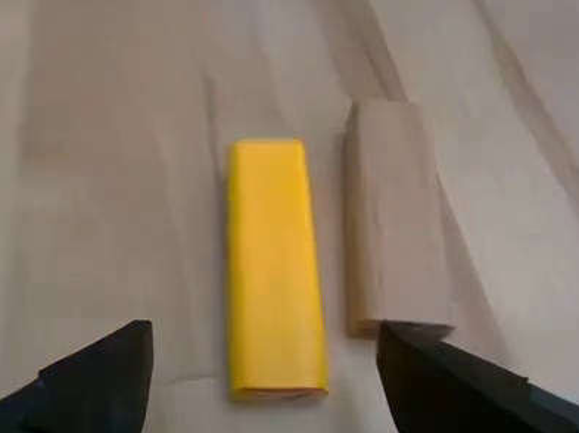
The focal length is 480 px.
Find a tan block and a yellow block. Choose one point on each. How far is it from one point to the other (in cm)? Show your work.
Tan block: at (397, 217), depth ≈ 13.3 cm
Yellow block: at (276, 287), depth ≈ 12.4 cm
Offset across the image ≈ 4.0 cm
Depth offset = 13.3 - 12.4 = 0.9 cm
Total distance = √(offset across the image² + depth offset²) = √(4.0² + 0.9²) = 4.1 cm
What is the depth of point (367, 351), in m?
0.130
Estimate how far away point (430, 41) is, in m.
0.185
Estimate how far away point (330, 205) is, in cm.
15.0
